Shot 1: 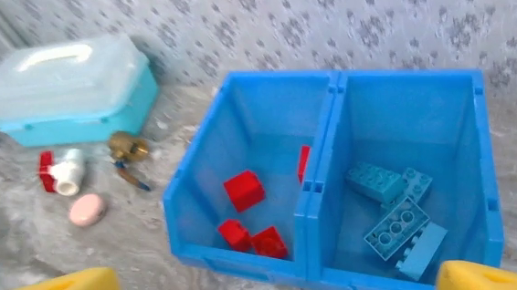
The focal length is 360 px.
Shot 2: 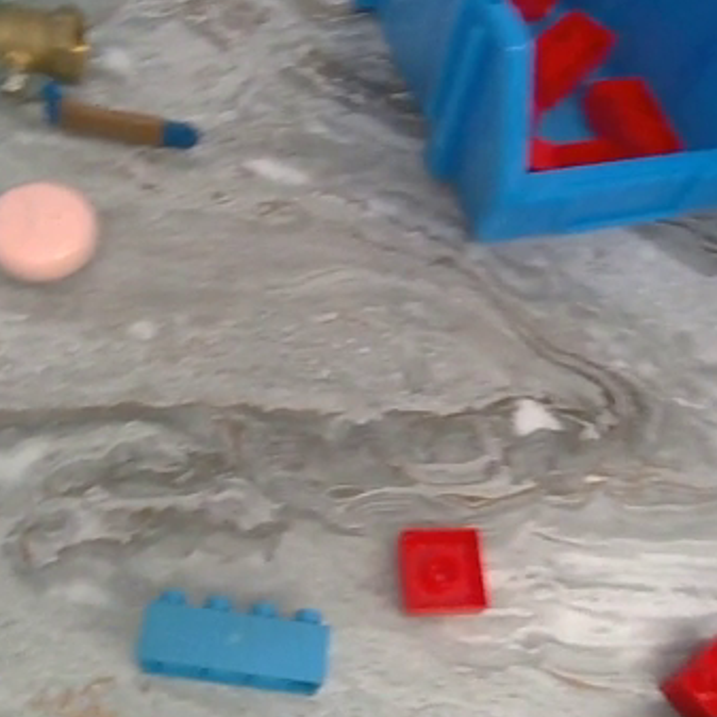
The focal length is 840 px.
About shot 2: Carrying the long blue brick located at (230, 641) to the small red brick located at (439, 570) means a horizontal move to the right in the frame.
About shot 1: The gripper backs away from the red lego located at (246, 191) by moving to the right.
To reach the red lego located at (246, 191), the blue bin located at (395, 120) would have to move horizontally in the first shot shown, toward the left.
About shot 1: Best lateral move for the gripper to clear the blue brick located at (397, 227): left.
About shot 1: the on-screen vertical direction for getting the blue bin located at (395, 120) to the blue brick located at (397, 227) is down
